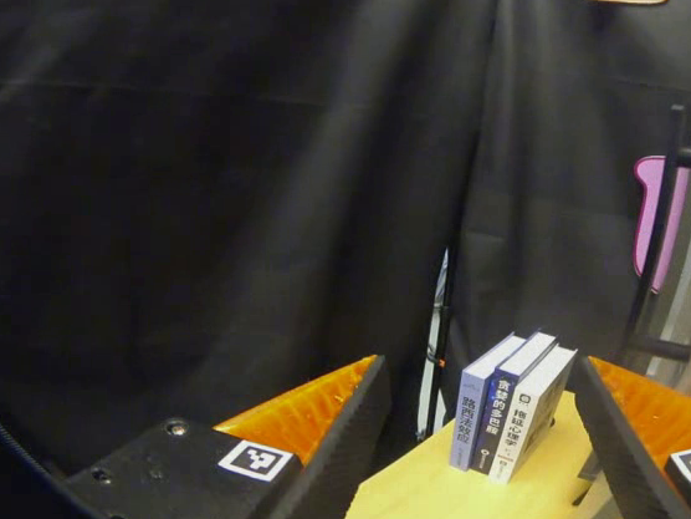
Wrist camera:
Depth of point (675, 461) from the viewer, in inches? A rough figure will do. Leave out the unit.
2
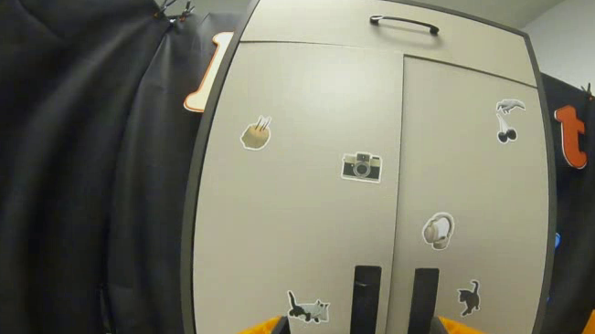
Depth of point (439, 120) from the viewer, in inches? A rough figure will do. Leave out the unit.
13
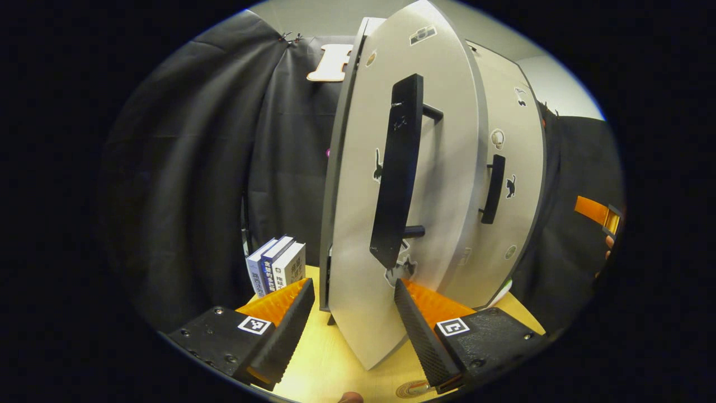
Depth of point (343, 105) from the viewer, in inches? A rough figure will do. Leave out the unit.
11
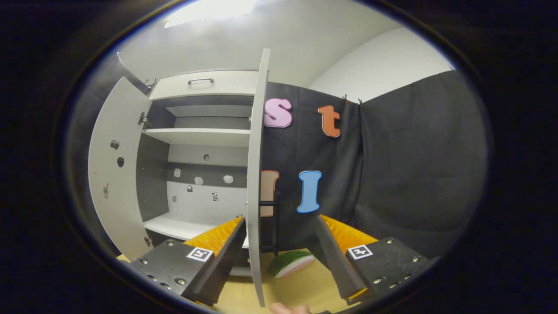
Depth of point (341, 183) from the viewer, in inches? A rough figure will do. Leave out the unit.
34
